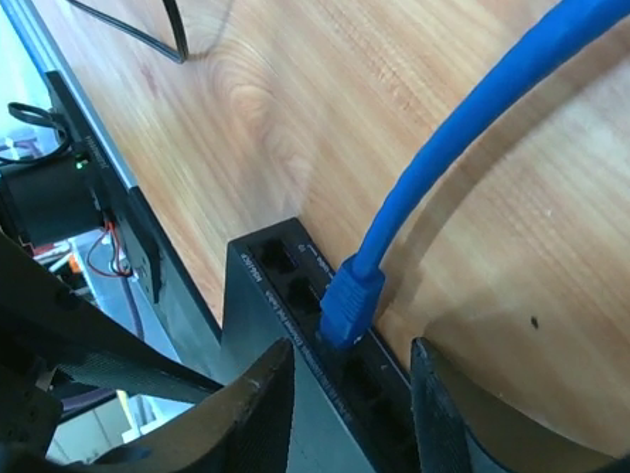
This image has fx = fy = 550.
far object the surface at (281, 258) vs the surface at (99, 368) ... the surface at (99, 368)
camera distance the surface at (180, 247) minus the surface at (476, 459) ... 27 centimeters
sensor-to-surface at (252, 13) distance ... 16 centimeters
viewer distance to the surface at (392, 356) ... 16 centimeters
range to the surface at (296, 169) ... 17 centimeters
